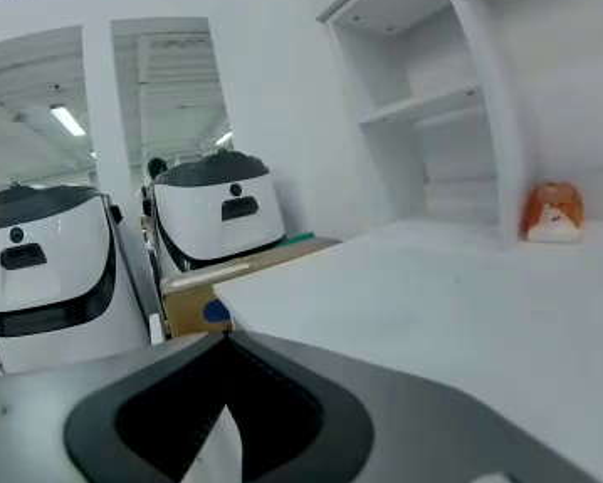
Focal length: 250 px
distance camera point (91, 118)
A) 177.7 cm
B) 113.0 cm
B) 113.0 cm
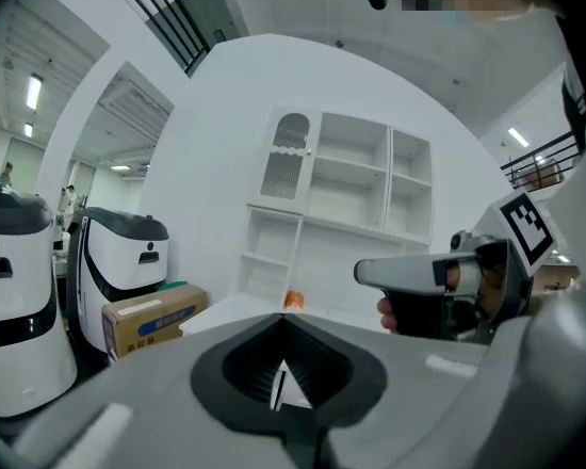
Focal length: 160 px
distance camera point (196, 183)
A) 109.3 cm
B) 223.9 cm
A) 109.3 cm
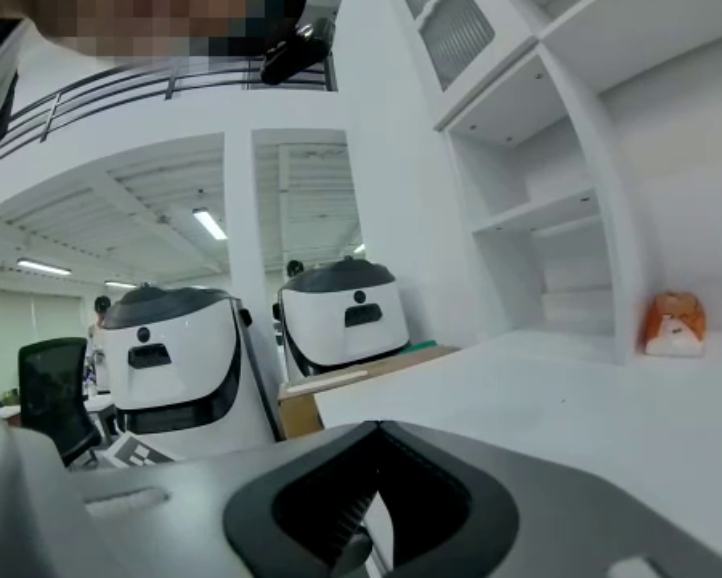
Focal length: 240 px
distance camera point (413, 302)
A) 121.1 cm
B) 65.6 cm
A) 121.1 cm
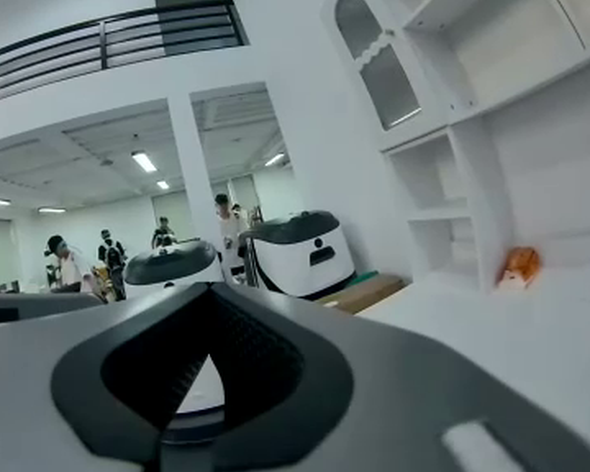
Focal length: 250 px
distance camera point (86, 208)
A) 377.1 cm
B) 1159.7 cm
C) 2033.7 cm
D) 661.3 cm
A) 377.1 cm
